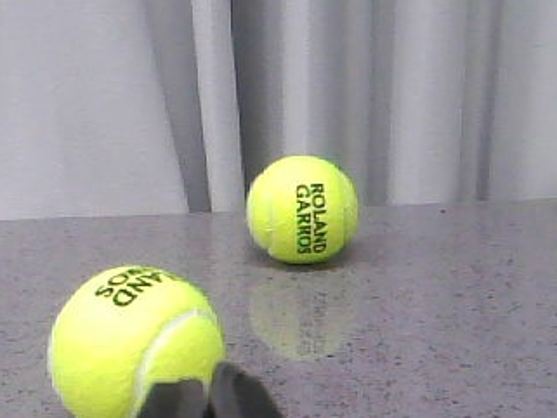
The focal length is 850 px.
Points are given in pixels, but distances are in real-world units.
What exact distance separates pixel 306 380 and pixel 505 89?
0.384m

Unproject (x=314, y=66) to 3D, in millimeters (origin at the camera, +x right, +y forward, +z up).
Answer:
(27, 652, 107)

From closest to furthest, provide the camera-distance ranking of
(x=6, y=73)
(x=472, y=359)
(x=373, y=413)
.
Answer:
1. (x=373, y=413)
2. (x=472, y=359)
3. (x=6, y=73)

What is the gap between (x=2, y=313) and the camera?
47.1 cm

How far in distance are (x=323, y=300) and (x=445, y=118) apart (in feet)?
0.790

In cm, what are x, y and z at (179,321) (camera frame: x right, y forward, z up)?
(-3.6, 31.1, -4.2)

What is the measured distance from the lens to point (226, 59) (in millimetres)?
644

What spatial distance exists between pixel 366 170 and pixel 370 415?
1.181 feet

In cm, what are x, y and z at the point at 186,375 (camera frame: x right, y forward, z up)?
(-3.4, 30.8, -6.1)

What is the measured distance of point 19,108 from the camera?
0.639 m

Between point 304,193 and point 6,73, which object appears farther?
point 6,73

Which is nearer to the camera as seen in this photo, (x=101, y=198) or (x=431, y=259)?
(x=431, y=259)

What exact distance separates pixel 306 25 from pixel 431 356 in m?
0.319

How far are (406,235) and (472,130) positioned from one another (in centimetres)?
13.6

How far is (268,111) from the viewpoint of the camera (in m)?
0.677

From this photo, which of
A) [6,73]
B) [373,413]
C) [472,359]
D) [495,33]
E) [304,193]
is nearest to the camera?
[373,413]

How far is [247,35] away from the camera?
0.659 m

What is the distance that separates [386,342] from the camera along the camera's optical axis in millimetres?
421

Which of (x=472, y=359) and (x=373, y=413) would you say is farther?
(x=472, y=359)

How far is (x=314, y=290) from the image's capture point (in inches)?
19.40

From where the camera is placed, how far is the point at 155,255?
56.6 centimetres

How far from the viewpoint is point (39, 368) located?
399 mm

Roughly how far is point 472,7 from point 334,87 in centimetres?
11.7
